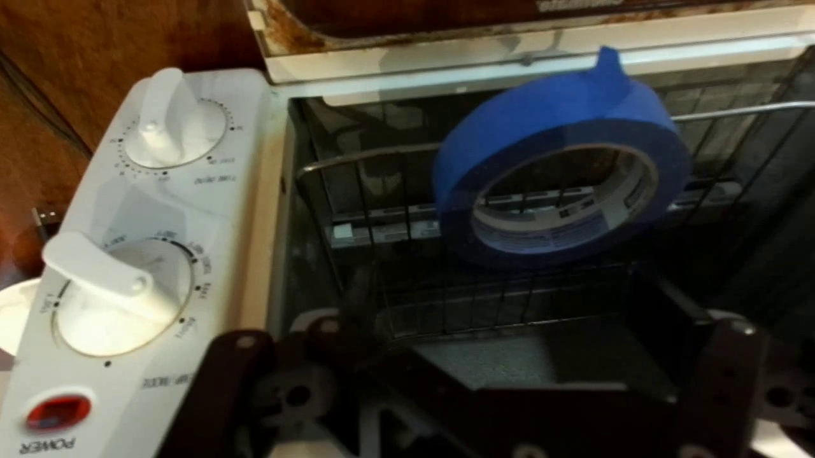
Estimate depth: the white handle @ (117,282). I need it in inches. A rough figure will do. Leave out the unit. 5
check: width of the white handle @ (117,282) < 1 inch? Yes.
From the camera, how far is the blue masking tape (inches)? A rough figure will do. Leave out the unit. 6
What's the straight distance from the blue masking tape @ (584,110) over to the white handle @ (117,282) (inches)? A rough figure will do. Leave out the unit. 6
